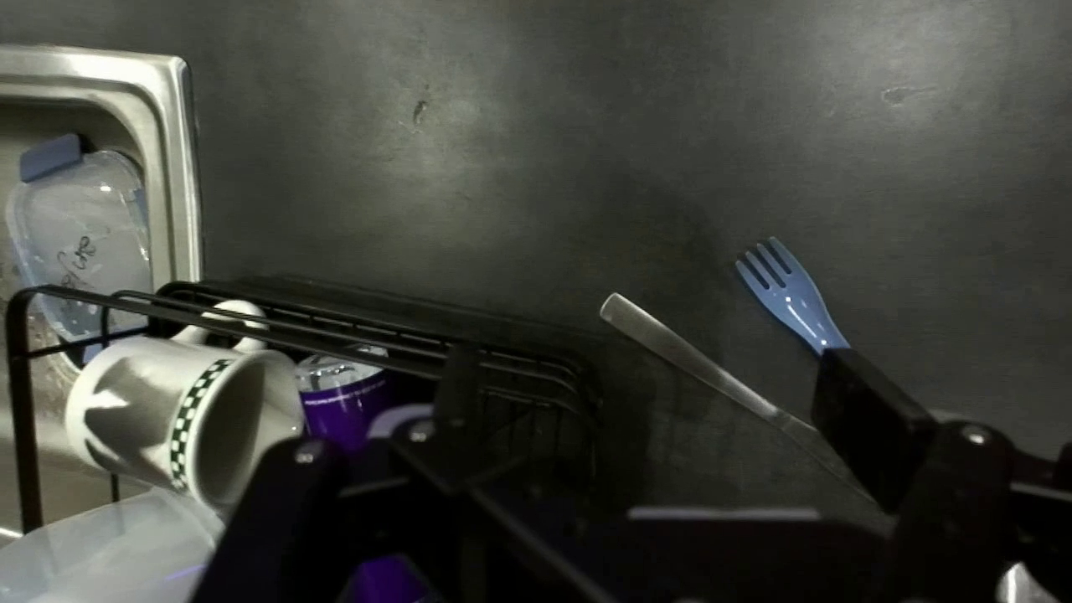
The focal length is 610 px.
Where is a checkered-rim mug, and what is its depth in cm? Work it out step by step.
Position in the image: (184, 407)
Edges: (159, 485), (209, 346)
Apparent size = √((209 − 159)² + (485 − 346)²) = 148 px
Actual size ≈ 7.0 cm
Depth = focal length × actual size / apparent size = 610 × 7.0 / 148 = 28.9 cm
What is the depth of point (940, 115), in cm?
29.4
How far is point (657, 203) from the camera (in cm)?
33.5
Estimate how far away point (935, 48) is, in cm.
28.9
